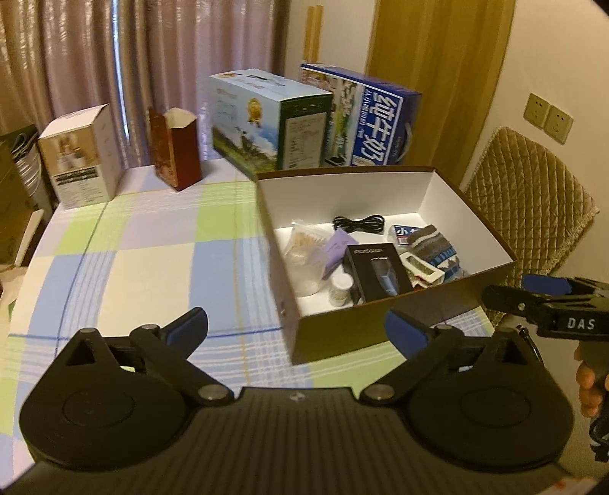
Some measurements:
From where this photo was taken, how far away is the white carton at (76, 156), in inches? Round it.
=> 16 in
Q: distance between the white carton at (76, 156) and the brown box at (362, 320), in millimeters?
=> 572 mm
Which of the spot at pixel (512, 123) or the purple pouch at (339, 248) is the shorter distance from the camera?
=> the purple pouch at (339, 248)
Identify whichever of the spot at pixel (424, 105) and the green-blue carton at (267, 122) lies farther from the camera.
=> the spot at pixel (424, 105)
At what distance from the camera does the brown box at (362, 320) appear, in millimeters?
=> 282 mm
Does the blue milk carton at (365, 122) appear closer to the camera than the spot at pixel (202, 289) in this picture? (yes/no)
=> no
